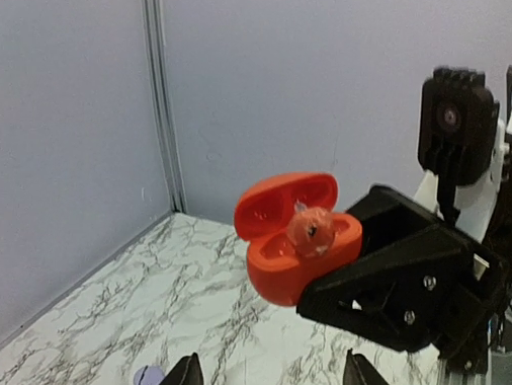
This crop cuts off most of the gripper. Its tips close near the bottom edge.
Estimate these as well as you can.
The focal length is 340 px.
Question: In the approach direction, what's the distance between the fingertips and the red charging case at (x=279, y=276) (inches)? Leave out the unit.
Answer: 1.4

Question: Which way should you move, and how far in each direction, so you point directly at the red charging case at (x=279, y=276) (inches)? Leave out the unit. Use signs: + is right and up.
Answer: (+0.1, +0.4)

